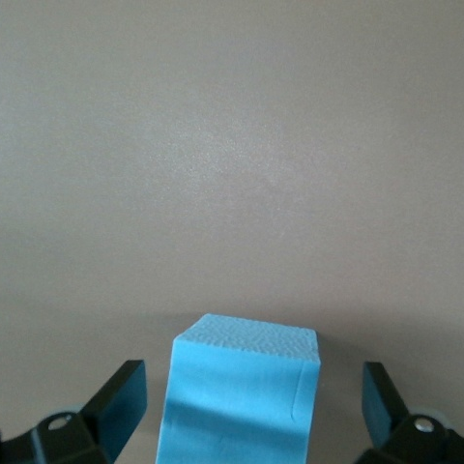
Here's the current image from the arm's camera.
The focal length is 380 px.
1. Can you see a blue block? Return JSON.
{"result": true}
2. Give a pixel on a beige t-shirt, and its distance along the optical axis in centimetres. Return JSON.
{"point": null, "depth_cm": null}
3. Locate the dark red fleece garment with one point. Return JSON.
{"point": null}
